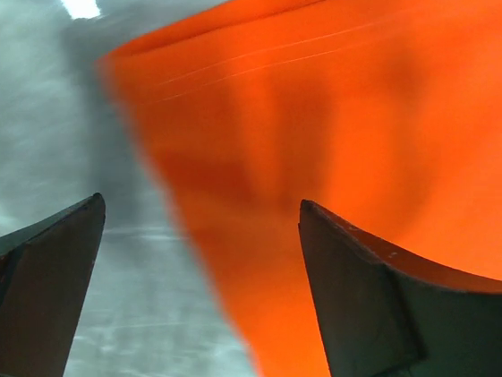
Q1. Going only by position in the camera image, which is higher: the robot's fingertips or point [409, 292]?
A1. the robot's fingertips

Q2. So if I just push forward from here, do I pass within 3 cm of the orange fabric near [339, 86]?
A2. nope

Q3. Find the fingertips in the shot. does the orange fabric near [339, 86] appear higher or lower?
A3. higher

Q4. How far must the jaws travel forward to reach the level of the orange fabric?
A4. 3.3 cm

